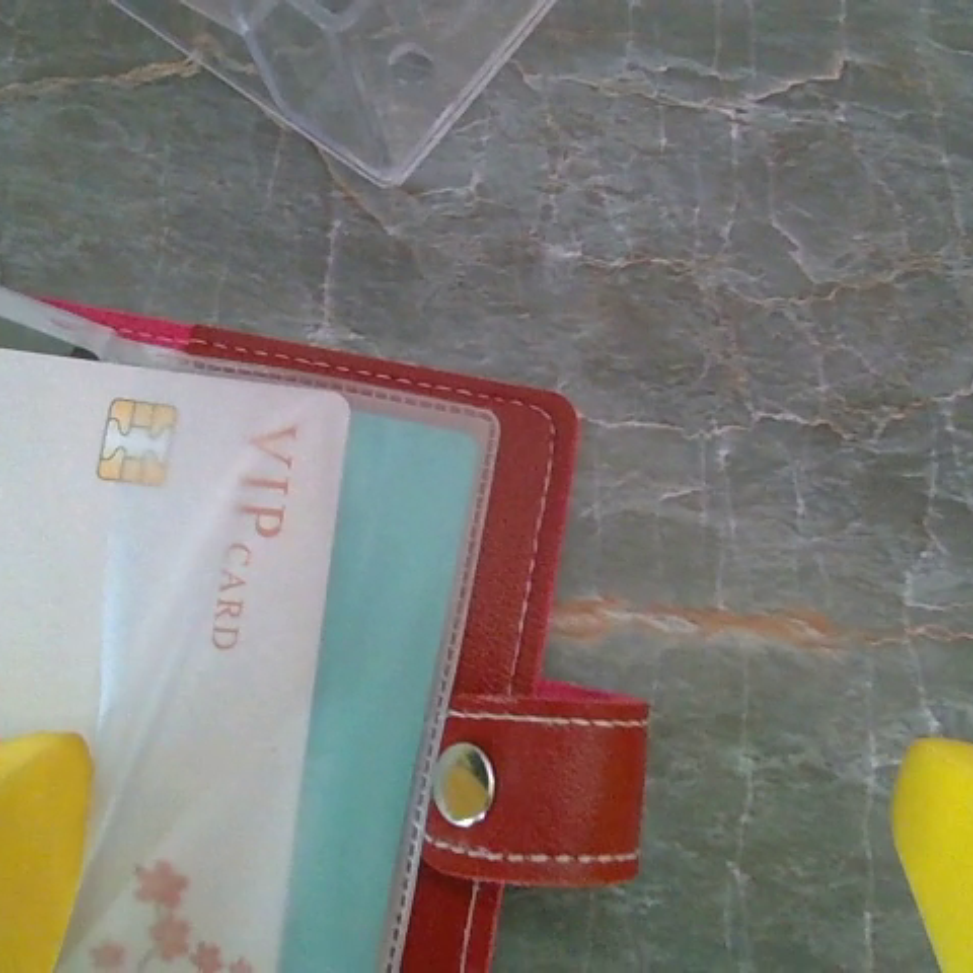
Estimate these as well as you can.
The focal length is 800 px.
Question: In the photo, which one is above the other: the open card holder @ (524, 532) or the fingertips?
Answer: the open card holder @ (524, 532)

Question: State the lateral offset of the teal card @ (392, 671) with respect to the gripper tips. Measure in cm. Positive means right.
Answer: -1.3

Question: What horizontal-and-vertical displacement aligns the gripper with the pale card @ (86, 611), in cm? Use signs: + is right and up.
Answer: (-5.2, 1.4)

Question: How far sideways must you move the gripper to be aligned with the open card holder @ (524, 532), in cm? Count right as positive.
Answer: 0.3

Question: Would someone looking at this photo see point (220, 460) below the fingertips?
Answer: no

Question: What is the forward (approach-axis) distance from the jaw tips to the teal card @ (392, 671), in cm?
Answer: 1.0

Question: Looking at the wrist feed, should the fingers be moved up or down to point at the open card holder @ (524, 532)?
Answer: up

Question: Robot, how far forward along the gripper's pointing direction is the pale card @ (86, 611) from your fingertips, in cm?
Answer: 1.3

